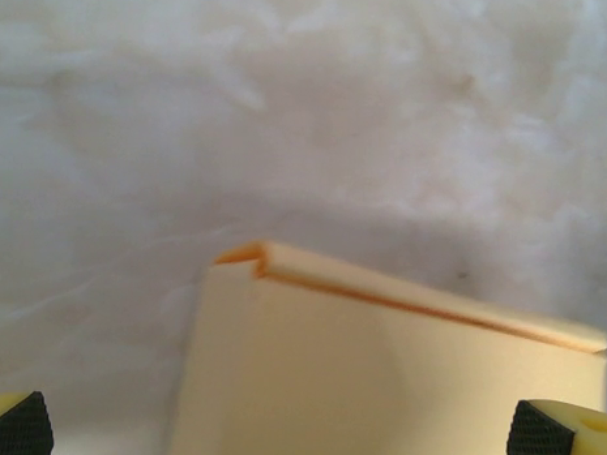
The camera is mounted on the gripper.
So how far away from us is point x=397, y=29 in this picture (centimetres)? Approximately 17.8 cm
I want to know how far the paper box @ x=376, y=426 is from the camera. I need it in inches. Approximately 4.2 in
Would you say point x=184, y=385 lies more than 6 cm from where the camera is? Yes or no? Yes
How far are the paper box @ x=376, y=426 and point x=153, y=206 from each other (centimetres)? Approximately 7.8 cm
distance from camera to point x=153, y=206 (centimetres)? Approximately 13.4 cm
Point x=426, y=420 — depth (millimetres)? Approximately 112 mm
